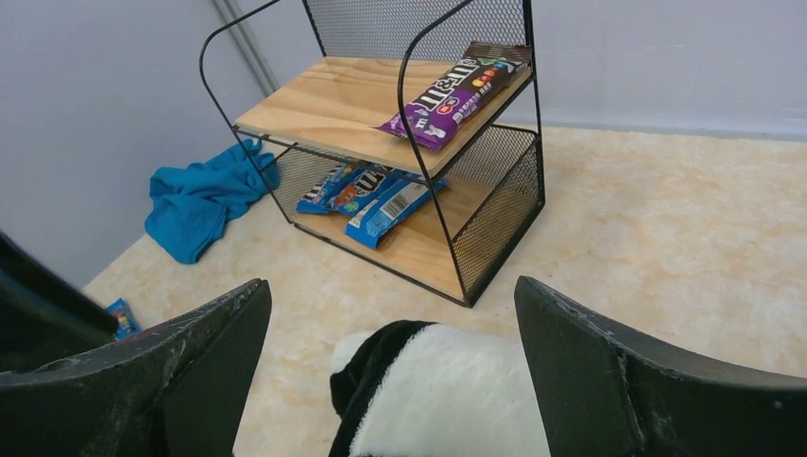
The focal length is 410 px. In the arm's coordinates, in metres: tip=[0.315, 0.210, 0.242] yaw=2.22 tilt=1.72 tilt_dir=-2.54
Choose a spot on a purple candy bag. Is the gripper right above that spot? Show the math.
Purple candy bag: at (461, 92)
Where the gripper would land: (436, 383)
Error right in the image ≈ 0.043 m
Error up in the image ≈ 0.214 m
Image right, in the arm's axes = (cos(yaw), sin(yaw)) = (cos(2.22), sin(2.22)) = (-0.605, 0.797)
Image up, in the arm's axes = (-sin(yaw), cos(yaw)) = (-0.797, -0.605)
Move = error right × image right + error up × image up = 0.043 × (-0.605, 0.797) + 0.214 × (-0.797, -0.605) = (-0.197, -0.095) m
Target = tip + move = (0.315, 0.210) + (-0.197, -0.095) = (0.118, 0.115) m
Distance to move = √((-0.197)² + (-0.095)²) = 0.219 m
Lined up (within 0.02 m)? 0.219 ≥ 0.02, so no
